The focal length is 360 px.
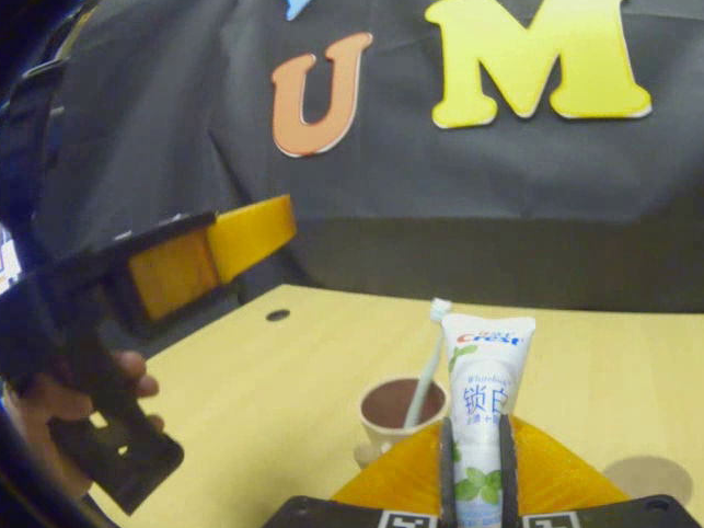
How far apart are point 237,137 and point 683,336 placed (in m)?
1.125

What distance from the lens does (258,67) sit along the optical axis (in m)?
0.821

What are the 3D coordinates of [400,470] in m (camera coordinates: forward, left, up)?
(0.096, -0.009, -0.076)

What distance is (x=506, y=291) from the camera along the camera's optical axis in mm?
520

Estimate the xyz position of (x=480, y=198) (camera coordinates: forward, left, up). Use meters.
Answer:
(0.505, -0.193, 0.116)

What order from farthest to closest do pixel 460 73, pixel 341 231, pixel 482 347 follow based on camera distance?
pixel 341 231, pixel 460 73, pixel 482 347

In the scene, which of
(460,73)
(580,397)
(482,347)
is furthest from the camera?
(460,73)

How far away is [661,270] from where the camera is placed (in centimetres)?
35.4

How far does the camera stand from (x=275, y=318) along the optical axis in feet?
2.187

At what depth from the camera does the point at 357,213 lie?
2.164 feet

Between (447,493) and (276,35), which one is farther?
(276,35)

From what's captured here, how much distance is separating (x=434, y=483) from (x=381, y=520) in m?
0.029

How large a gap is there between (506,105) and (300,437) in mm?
592

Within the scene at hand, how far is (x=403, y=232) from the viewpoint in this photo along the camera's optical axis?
0.599m

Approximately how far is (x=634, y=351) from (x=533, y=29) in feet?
1.926

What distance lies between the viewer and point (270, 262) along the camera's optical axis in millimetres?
869

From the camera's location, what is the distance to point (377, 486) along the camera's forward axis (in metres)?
0.087

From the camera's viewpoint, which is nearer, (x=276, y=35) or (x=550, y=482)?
(x=550, y=482)

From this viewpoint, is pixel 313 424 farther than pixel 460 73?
No

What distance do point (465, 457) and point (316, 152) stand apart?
712mm

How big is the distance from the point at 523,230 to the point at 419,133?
26.3 cm

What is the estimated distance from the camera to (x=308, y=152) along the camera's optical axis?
73.8 cm

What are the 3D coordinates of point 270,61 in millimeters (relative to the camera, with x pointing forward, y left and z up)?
(786, 280, 592)
